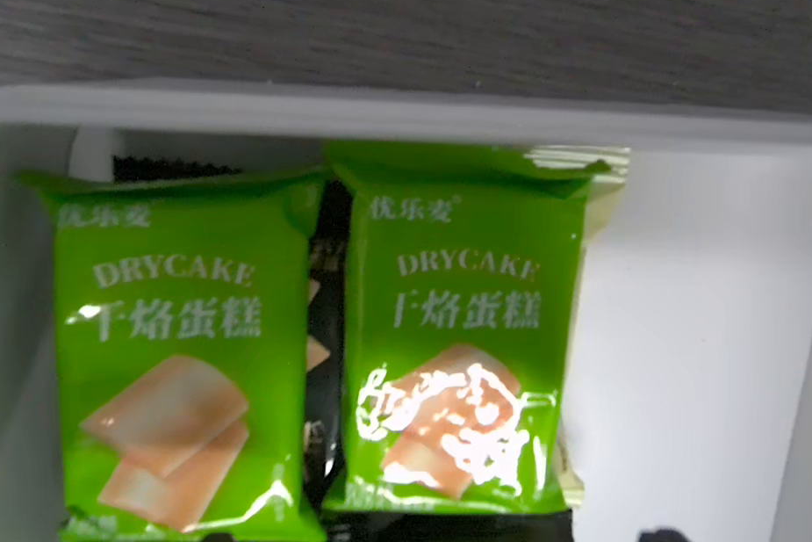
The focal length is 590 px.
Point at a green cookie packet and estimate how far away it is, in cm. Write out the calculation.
Pixel: (463, 256)
Edge pixels: (346, 326), (569, 331)
Apparent size = sqrt((569 - 346)**2 + (331 - 326)**2) = 223 px
Actual size ~ 4.3 cm
Distance = focal length * actual size / apparent size = 590 * 4.3 / 223 = 11.4 cm
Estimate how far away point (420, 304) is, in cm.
11.0
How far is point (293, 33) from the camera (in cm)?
12.7
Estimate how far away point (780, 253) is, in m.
0.15
